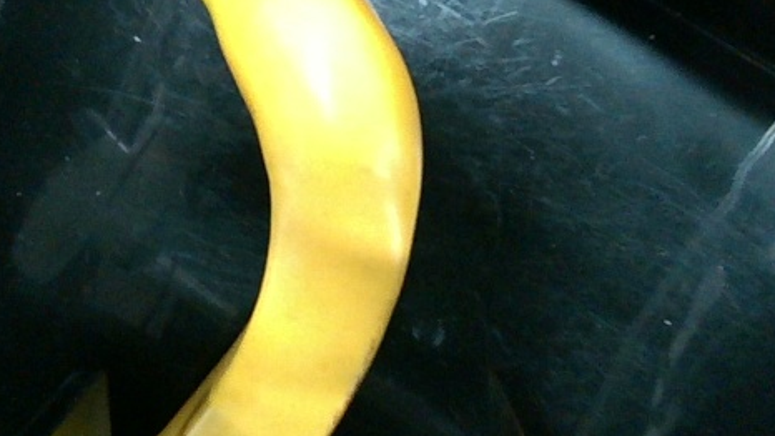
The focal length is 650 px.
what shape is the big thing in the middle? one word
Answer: curved
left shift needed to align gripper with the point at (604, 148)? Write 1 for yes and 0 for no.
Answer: 0
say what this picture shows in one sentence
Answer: a close-up of a glossy yellow, banana-like object over a scratched black surface.
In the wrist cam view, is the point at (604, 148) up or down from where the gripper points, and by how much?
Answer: 2.3in up.
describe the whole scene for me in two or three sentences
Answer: a smooth, shiny yellow object bends through the middle of the view, running from the top edge down to the bottom. behind it is a dark, glossy surface with lots of scratches and scuffs. a bit of something yellowish also shows in the bottom left corner.
